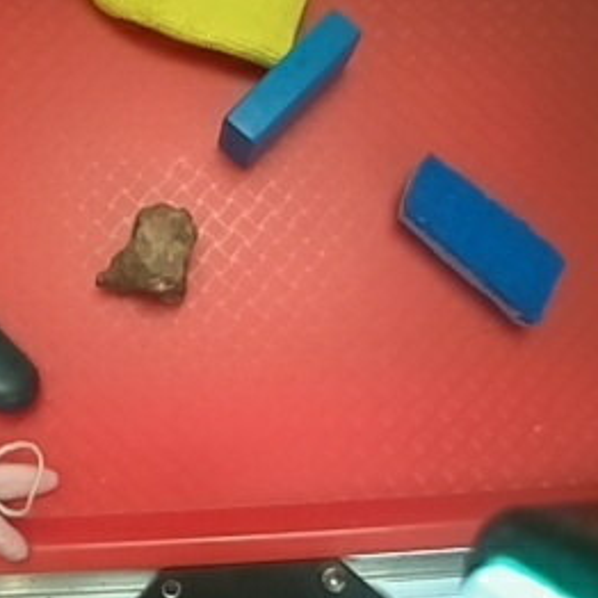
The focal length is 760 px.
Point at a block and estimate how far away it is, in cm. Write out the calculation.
Location: (494, 252)
Opposite edges: (411, 179), (550, 297)
Size in the image = √((550 − 411)² + (297 − 179)²) = 182 px
Actual size ≈ 7.4 cm
Depth = focal length × actual size ÷ size in the image = 760 × 7.4 ÷ 182 = 30.9 cm
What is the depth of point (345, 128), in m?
0.316
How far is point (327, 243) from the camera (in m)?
0.312
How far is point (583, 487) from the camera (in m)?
0.306
